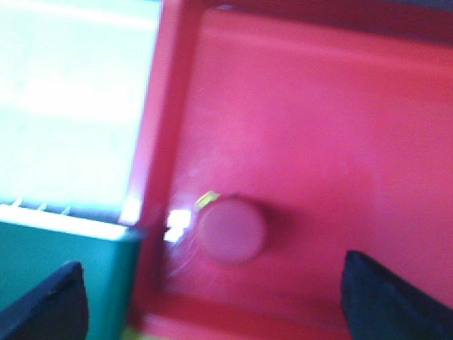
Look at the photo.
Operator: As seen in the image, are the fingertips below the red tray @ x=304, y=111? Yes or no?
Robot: Yes
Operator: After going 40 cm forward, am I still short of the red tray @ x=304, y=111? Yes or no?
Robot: No
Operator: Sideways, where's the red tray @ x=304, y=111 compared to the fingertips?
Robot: 6.3 cm right
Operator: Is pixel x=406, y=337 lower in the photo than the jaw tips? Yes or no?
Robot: Yes
